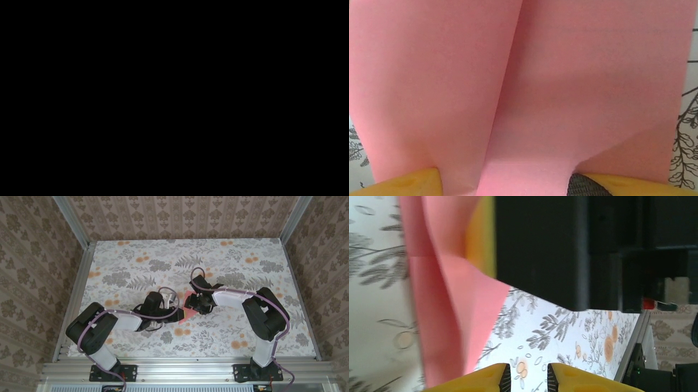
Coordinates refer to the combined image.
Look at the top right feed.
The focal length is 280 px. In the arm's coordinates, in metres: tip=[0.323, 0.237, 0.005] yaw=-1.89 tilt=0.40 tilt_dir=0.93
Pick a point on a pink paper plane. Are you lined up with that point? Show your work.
Pink paper plane: pixel (524, 45)
Where the gripper would land: (516, 177)
Error right in the image ~ 0.003 m
Error up in the image ~ 0.046 m
Image right, in the arm's axes = (cos(yaw), sin(yaw)) = (cos(-1.89), sin(-1.89)) = (-0.314, -0.949)
Image up, in the arm's axes = (-sin(yaw), cos(yaw)) = (0.949, -0.314)
Move = error right * image right + error up * image up = 0.003 * (-0.314, -0.949) + 0.046 * (0.949, -0.314) = (0.043, -0.017) m
Target = tip + move = (0.323, 0.237) + (0.043, -0.017) = (0.366, 0.220) m
Length of the move = sqrt(0.043**2 + (-0.017)**2) = 0.046 m
Lined up (within 0.02 m)? 0.046 >= 0.02, so no
